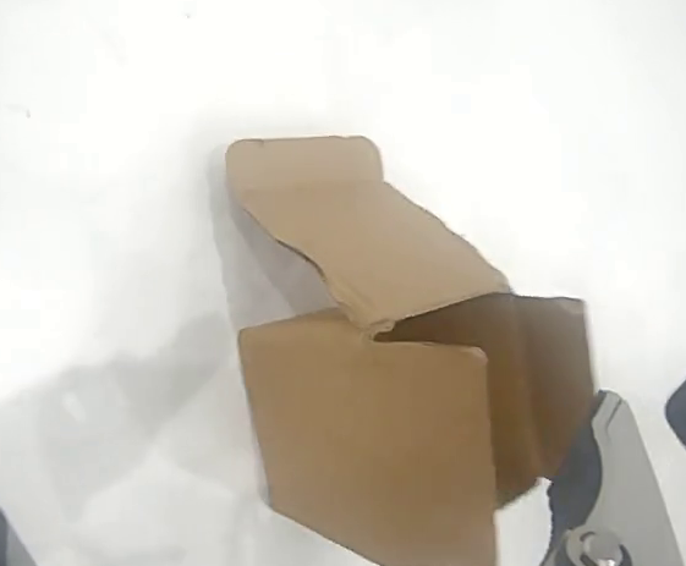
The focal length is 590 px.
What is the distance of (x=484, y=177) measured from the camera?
350 millimetres

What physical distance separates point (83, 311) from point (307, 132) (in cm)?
12.9

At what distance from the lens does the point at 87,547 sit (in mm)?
198

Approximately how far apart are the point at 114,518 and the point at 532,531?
0.875ft

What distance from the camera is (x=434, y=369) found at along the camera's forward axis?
17.1 cm

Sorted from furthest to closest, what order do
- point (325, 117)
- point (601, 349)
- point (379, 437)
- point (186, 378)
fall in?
point (601, 349) → point (325, 117) → point (186, 378) → point (379, 437)

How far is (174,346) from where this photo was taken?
22.5 cm

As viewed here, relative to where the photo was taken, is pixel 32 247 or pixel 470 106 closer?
pixel 32 247

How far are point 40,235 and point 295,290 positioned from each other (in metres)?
0.107

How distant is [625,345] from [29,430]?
0.395 metres

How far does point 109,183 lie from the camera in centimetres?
21.5

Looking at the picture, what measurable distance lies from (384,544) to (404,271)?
0.312 ft

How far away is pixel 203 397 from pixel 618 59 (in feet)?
1.222

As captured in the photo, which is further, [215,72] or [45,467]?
[215,72]

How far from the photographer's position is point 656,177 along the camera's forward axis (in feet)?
1.518

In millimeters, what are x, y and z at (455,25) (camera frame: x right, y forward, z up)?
(60, 339, 137)

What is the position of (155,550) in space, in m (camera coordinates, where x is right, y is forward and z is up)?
(-0.073, 0.213, -0.105)

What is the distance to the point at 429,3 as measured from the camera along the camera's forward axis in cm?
32.8

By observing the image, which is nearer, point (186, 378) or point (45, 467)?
point (45, 467)

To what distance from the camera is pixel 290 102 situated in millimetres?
270

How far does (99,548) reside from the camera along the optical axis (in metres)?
0.200

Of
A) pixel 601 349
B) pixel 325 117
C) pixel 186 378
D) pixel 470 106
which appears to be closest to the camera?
pixel 186 378

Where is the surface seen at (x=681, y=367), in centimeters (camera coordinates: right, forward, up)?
(27.3, 48.5, -6.8)
